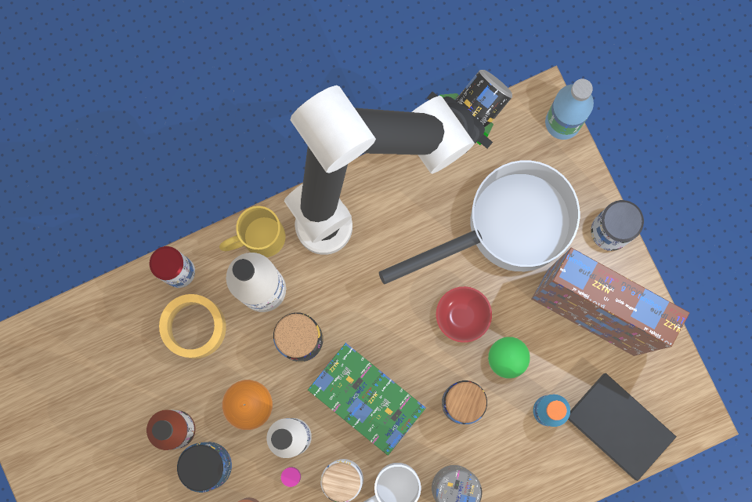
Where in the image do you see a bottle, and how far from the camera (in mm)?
(551,410), 2084 mm

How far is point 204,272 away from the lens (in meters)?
2.230

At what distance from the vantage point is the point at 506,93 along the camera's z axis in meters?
2.085

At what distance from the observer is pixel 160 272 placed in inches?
82.51

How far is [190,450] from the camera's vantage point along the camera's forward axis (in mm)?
2092

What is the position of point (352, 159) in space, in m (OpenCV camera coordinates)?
(-0.029, -0.110, 1.632)

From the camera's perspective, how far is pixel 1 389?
2.211m

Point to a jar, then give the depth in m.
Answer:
(298, 337), 2.103 m

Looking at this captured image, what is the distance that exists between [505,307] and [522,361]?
0.110 meters

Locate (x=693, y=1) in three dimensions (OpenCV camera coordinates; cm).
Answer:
(68.6, -53.9, 293.2)

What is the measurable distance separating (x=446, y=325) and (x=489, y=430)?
183 mm

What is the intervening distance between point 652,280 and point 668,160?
0.734m

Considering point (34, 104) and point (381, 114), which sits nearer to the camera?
point (381, 114)

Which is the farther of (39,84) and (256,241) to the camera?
(39,84)

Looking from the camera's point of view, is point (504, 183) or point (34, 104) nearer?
point (504, 183)

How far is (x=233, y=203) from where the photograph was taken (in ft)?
9.486

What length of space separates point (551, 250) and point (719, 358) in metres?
0.785

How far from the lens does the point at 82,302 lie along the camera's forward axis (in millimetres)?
2226

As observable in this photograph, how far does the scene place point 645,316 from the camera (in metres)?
1.909
